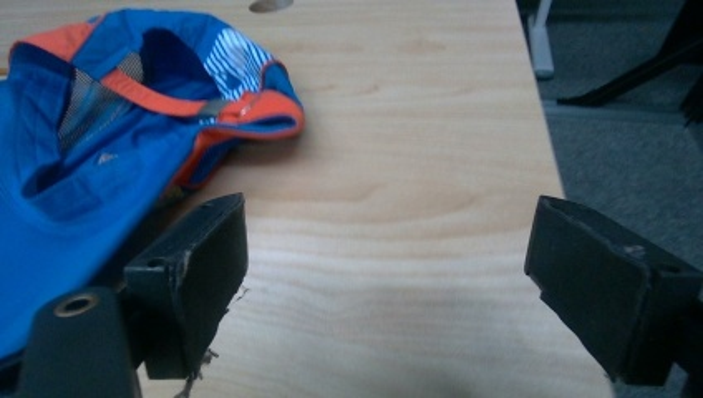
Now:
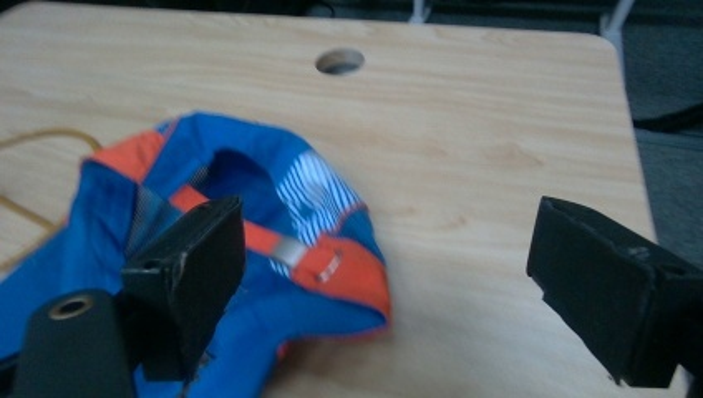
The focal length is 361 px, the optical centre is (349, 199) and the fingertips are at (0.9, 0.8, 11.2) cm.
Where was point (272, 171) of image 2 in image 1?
[199, 50]
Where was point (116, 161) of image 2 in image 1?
[47, 43]
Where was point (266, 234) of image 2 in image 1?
[195, 103]
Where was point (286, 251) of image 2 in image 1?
[211, 108]
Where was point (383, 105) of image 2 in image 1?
[309, 26]
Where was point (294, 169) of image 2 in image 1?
[218, 42]
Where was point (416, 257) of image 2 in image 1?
[336, 114]
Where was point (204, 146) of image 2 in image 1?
[134, 36]
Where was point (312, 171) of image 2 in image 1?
[233, 39]
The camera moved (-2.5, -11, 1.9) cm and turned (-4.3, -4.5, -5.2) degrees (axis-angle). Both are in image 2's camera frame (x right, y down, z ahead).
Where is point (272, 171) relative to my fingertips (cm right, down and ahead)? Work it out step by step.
Match in image 1: (199, 50)
Lens distortion: small
With the camera's turn undone = (199, 50) rotated by (4.3, 4.5, 5.2) degrees = (242, 10)
Shift in y = 10 - 171 = -161 px
Pixels from centre = 10 - 199 = -189 px
Depth = (focal length * move down - pixels from centre * move ahead) / shift = (361 * (-11) - (-189) * 1.9) / (-161) = (-3971 - (-359.1)) / (-161) = -3611.9 / (-161) = 22.4 cm
Right of the camera = (x - centre x) * depth / focal length = (272 - 349) * 22.4 / 361 = -4.8 cm
Down from the camera = (y - centre y) * depth / focal length = (171 - 199) * 22.4 / 361 = -1.7 cm
From the fingertips = (right, down, depth) - fingertips = (-4.8, -1.7, 22.4) - (0.9, 0.8, 11.2) = (-5.7, -2.5, 11.2) cm
Is that point where the fingertips would close? no
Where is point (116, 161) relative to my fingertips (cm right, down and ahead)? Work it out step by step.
Match in image 1: (47, 43)
Lens distortion: small
With the camera's turn undone = (47, 43) rotated by (4.3, 4.5, 5.2) degrees = (98, -5)
Shift in y = -5 - 161 = -166 px
Pixels from centre = -5 - 199 = -204 px
Depth = (focal length * move down - pixels from centre * move ahead) / shift = (361 * (-11) - (-204) * 1.9) / (-166) = (-3971 - (-387.6)) / (-166) = -3583.4 / (-166) = 21.6 cm
Right of the camera ≈ -14.1 cm
Down from the camera ≈ -2.3 cm
From the fingertips = (right, down, depth) - fingertips = (-14.1, -2.3, 21.6) - (0.9, 0.8, 11.2) = (-15.0, -3.1, 10.4) cm
Is that point where the fingertips would close? no
